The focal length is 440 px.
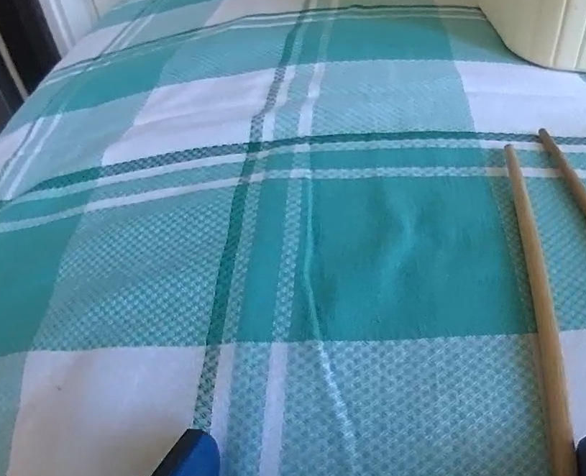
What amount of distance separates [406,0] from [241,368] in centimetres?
29.8

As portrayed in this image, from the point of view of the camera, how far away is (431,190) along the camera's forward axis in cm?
16.0

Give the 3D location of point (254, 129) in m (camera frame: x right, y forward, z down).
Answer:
(-0.019, 0.205, -0.051)

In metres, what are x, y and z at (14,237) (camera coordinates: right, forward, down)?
(-0.144, 0.196, -0.007)

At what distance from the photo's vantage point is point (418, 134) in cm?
18.3

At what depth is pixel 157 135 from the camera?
0.720 feet

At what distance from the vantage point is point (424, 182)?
0.537 feet

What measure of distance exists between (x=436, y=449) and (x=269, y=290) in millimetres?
71

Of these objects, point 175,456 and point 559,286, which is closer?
point 175,456

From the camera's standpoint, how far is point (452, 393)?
109 millimetres

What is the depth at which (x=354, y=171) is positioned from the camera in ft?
0.569

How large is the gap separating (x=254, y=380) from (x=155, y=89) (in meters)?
0.204

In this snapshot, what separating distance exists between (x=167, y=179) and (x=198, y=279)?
62mm

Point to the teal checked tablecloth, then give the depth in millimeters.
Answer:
[254,239], 159 millimeters

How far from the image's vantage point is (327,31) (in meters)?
0.271

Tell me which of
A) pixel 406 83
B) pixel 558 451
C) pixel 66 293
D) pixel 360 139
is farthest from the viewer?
pixel 406 83

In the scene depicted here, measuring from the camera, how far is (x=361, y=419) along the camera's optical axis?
0.361 ft

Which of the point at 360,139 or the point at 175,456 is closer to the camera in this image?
the point at 175,456
